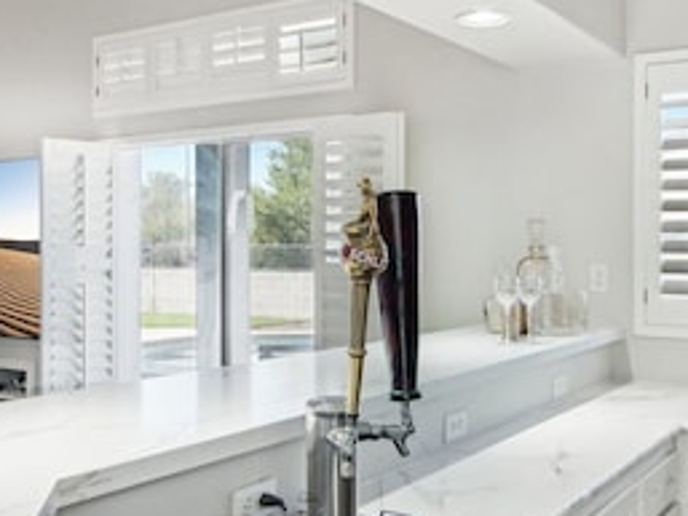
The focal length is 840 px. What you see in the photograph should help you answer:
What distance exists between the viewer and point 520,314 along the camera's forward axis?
3184mm

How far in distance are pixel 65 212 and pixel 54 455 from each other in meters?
3.61

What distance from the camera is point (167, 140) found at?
4799 mm

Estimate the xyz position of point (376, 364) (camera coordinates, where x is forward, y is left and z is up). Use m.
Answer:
(2.61, -0.11, -0.33)

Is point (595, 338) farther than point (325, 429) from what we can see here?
Yes

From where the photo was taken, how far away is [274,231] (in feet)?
15.9

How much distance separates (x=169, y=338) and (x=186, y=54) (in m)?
1.65

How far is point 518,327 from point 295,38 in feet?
6.48

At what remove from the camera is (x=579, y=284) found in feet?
11.2

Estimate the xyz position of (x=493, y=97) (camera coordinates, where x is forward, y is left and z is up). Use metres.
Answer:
(3.63, -0.67, 0.71)

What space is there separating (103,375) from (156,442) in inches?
137

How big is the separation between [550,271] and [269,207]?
204cm

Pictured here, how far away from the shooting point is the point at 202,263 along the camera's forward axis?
198 inches

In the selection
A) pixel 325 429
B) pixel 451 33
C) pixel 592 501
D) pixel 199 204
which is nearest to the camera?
pixel 325 429

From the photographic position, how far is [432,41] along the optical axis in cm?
382

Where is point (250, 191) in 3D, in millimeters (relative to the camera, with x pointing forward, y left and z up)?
(4992, 522, 396)

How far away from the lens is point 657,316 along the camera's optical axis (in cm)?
320

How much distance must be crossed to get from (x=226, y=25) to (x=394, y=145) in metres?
1.30

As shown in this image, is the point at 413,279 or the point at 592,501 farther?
the point at 592,501

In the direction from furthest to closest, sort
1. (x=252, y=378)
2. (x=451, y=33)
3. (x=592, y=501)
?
(x=451, y=33) → (x=252, y=378) → (x=592, y=501)

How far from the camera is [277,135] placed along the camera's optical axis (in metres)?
4.37

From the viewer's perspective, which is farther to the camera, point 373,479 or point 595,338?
point 595,338

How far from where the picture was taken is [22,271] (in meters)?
5.36
